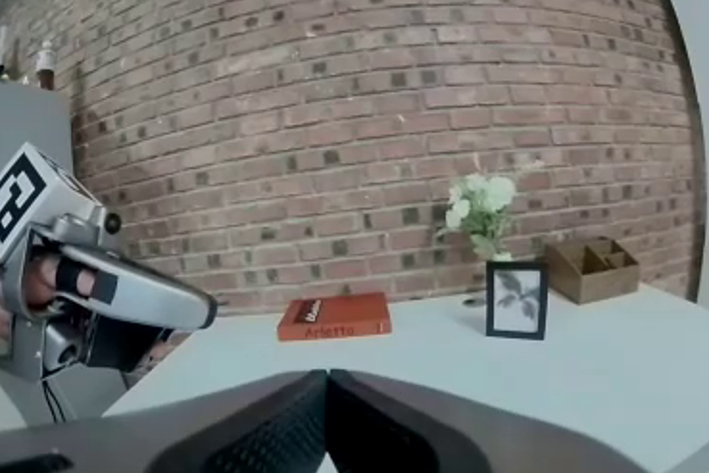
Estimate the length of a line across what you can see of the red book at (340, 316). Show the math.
Actual span ≈ 24.6 cm
Edges: (282, 320), (389, 313)
Span in pixels = √((389 - 282)² + (320 - 313)²) = 107 px
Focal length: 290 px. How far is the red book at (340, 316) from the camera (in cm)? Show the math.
Depth = focal length × actual span / span in pixels = 290 × 24.6 / 107 = 66.7 cm
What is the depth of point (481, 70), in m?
0.660
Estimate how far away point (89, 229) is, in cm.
18.2
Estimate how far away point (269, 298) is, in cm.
79.4
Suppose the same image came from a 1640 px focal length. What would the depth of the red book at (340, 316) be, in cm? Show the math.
Depth = focal length × actual span / span in pixels = 1640 × 24.6 / 107 = 377.0 cm
